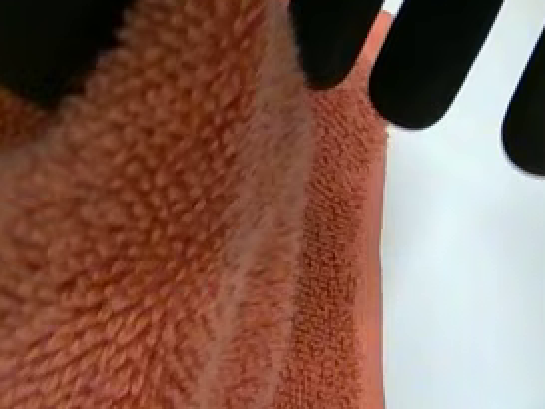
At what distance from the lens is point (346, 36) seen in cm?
13.6

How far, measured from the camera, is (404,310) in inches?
8.78

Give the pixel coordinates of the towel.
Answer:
(124, 346)

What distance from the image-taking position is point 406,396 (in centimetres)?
20.6

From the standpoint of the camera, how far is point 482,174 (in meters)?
0.297

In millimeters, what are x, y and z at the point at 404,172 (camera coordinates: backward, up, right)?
(-259, 11, 43)

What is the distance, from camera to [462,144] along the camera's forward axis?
0.298m

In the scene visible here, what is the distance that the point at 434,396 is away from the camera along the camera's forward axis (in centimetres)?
21.3

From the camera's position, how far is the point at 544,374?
25.9 cm

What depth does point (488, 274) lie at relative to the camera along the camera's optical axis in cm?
26.5

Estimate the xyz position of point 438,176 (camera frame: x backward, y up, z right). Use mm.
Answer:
(-272, 10, 58)
